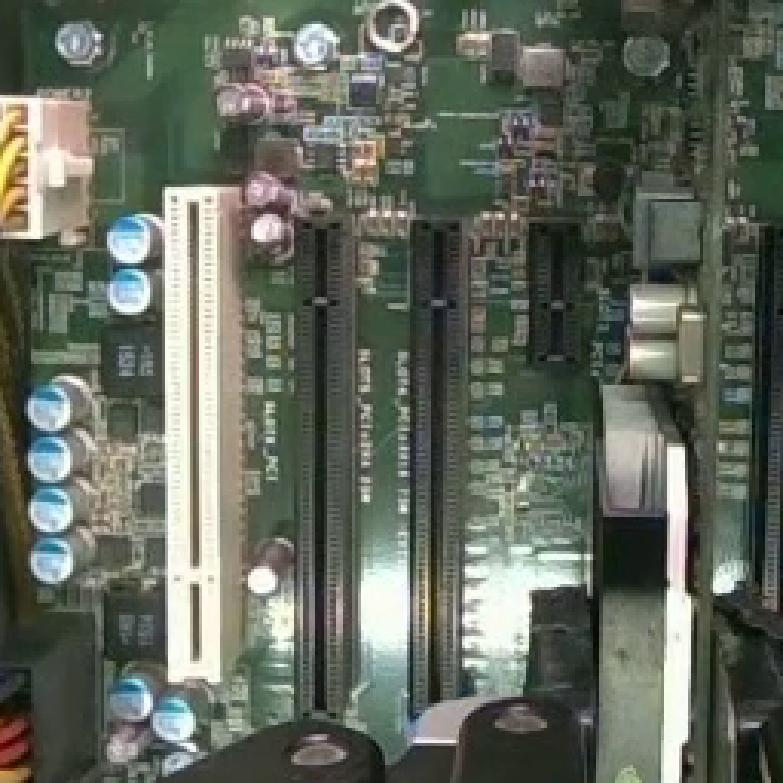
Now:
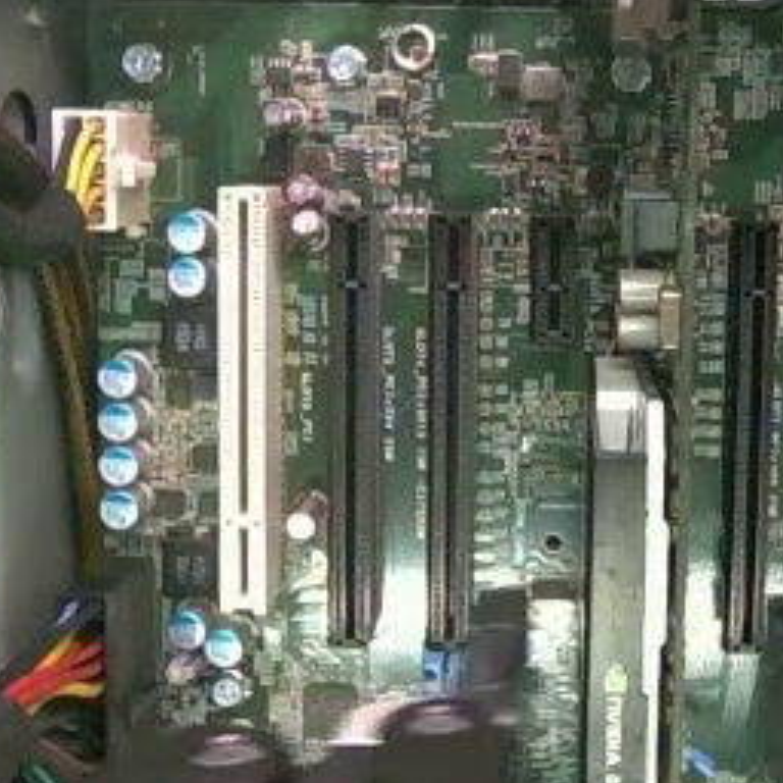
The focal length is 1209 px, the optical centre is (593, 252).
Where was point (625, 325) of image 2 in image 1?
[638, 350]
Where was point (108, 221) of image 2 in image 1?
[32, 227]
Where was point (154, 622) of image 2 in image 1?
[93, 690]
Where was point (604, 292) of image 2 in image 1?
[613, 309]
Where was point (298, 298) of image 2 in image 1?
[261, 315]
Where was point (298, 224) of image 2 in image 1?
[258, 231]
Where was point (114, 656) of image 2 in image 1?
[43, 733]
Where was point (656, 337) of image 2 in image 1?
[674, 365]
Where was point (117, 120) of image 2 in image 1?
[44, 109]
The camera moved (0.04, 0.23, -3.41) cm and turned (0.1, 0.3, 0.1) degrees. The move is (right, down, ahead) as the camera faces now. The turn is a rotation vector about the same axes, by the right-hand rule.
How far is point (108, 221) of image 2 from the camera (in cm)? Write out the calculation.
In image 1: (32, 227)
Lens distortion: small
Without the rotation = (32, 227) rotated by (-0.1, -0.3, -0.1) degrees = (24, 230)
Parallax in x = 24 - 108 = -84 px
Pixels from centre = 24 - 593 = -569 px
Depth = (focal length * move right - pixels from centre * move ahead) / parallax = (1209 * 0.04 - (-569) * (-3.41)) / (-84) = (48.36 - 1940.29) / (-84) = -1891.93 / (-84) = 22.5 cm
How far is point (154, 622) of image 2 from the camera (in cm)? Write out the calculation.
In image 1: (93, 690)
Lens distortion: small
Without the rotation = (93, 690) rotated by (-0.1, -0.3, -0.1) degrees = (86, 694)
Parallax in y = 694 - 622 = 72 px
Pixels from centre = 694 - 252 = 442 px
Depth = (focal length * move down - pixels from centre * move ahead) / parallax = (1209 * 0.23 - 442 * (-3.41)) / 72 = (278.07 - (-1507.22)) / 72 = 1785.29 / 72 = 24.8 cm
